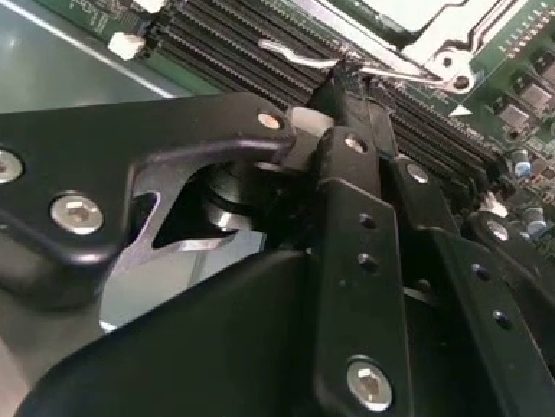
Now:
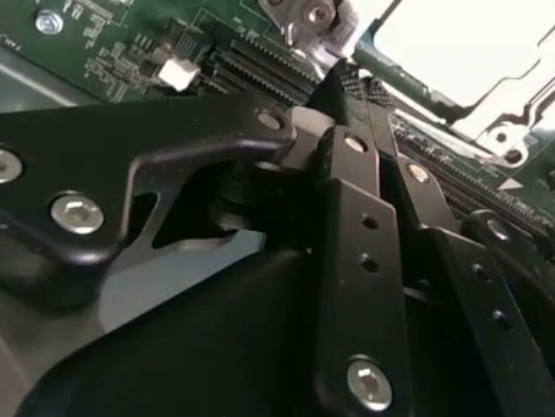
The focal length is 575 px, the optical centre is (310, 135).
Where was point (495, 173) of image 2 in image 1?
[445, 100]
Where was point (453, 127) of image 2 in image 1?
[403, 52]
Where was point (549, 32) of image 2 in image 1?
out of view
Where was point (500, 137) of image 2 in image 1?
[446, 62]
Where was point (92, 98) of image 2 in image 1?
[77, 28]
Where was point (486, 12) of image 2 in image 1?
out of view
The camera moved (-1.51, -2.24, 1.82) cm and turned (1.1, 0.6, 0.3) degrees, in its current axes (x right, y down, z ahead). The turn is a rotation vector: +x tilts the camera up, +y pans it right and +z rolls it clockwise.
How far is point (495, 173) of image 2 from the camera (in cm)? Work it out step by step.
In image 1: (445, 100)
Lens distortion: small
Without the rotation = (445, 100) rotated by (-1.1, -0.6, -0.3) degrees = (438, 110)
Disparity in y = 110 − 173 = -63 px
Pixels from centre = 110 − 135 = -25 px
Depth = (focal length × move down − pixels from centre × move ahead) ÷ disparity = (575 × (-2.24) − (-25) × 1.82) ÷ (-63) = (-1288 − (-45.5)) ÷ (-63) = -1242.5 ÷ (-63) = 19.7 cm
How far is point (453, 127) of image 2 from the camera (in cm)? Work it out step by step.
In image 1: (403, 52)
Lens distortion: small
Without the rotation = (403, 52) rotated by (-1.1, -0.6, -0.3) degrees = (396, 63)
Disparity in y = 63 − 127 = -64 px
Pixels from centre = 63 − 135 = -72 px
Depth = (focal length × move down − pixels from centre × move ahead) ÷ disparity = (575 × (-2.24) − (-72) × 1.82) ÷ (-64) = (-1288 − (-131.04)) ÷ (-64) = -1156.96 ÷ (-64) = 18.1 cm
